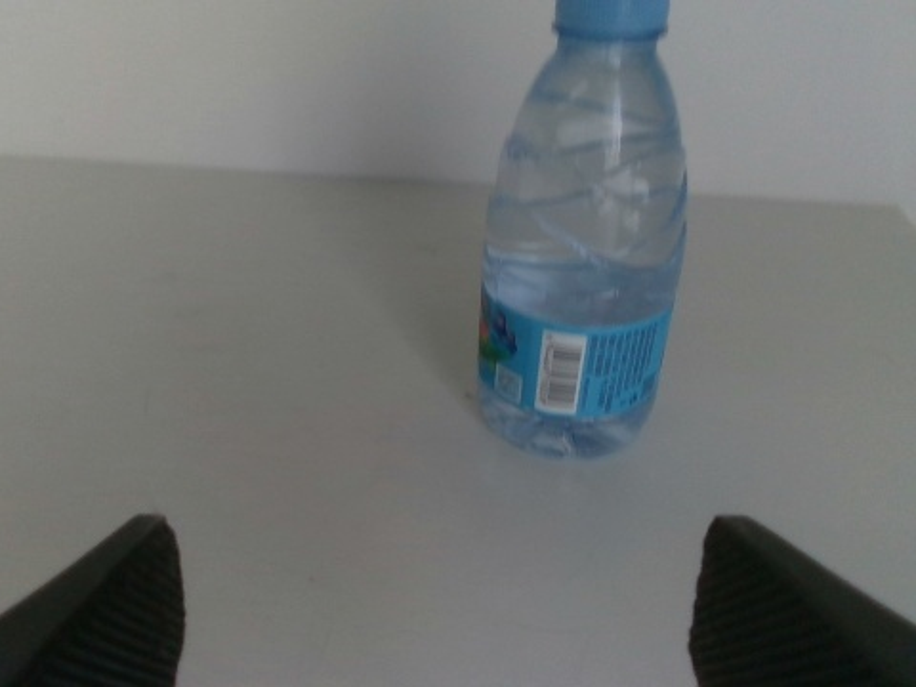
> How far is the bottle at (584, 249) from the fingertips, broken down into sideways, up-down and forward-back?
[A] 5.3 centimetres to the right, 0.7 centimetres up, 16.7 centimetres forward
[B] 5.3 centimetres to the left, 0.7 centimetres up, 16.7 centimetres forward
A
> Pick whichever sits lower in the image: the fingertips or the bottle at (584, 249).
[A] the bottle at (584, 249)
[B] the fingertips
B
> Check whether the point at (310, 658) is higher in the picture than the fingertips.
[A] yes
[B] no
B
